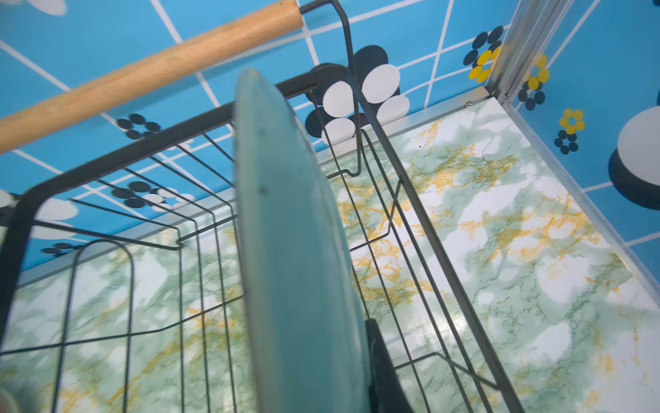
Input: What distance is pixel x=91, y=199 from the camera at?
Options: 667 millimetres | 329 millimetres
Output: 329 millimetres
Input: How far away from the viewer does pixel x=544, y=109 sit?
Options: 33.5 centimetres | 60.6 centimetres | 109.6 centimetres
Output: 33.5 centimetres
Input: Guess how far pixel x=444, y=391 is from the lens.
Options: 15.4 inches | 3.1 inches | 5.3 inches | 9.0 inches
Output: 9.0 inches
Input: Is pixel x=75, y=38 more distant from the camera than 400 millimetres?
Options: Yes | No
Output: No
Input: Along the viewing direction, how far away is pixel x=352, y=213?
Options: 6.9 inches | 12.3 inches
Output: 12.3 inches
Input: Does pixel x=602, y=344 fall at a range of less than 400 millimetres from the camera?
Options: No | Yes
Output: Yes
